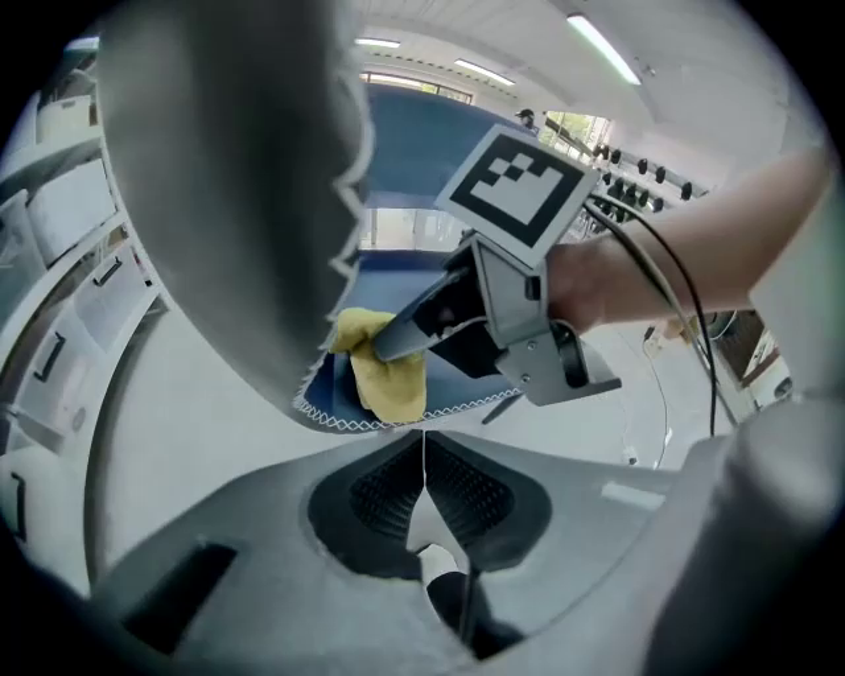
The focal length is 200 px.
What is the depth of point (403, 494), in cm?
6.8
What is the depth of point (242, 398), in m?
0.533
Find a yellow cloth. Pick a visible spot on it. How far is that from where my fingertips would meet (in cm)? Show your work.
Where the fingertips would meet: at (436, 426), depth ≈ 11.0 cm
Yellow cloth: at (391, 391), depth ≈ 17.8 cm
Forward = object depth - fingertip depth = 17.8 - 11.0 = 6.8 cm
Right of the fingertips ≈ -3.7 cm
Down from the fingertips ≈ -0.1 cm
Total distance = √(forward² + right² + down²) = √(6.8² + (-3.7)² + (-0.1)²) = 7.7 cm
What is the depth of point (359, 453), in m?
0.063
